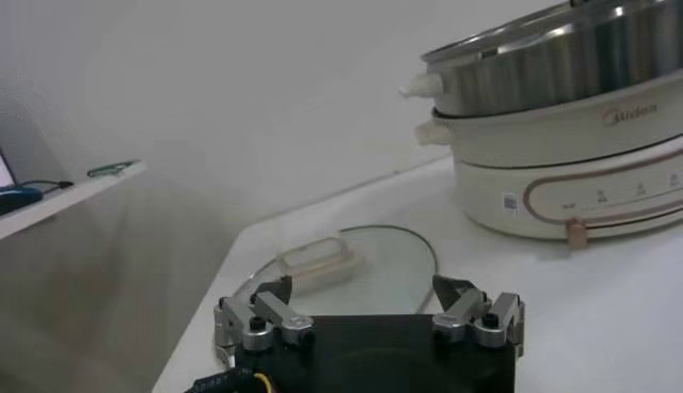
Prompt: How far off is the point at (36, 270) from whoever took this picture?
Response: Close to 0.799 m.

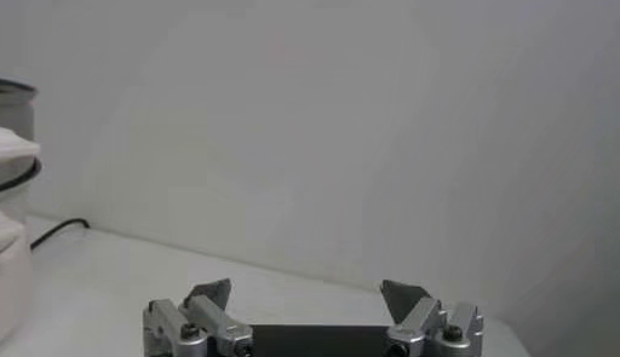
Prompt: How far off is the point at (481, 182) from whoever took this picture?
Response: Close to 0.524 m.

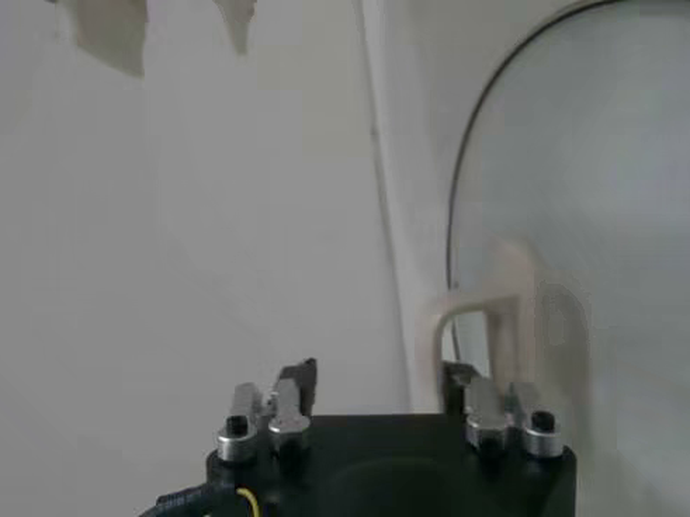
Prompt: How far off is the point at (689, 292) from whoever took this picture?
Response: Close to 0.138 m.

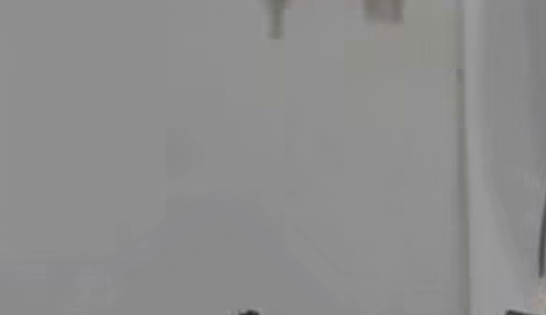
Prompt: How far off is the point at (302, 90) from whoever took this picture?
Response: Close to 0.622 m.

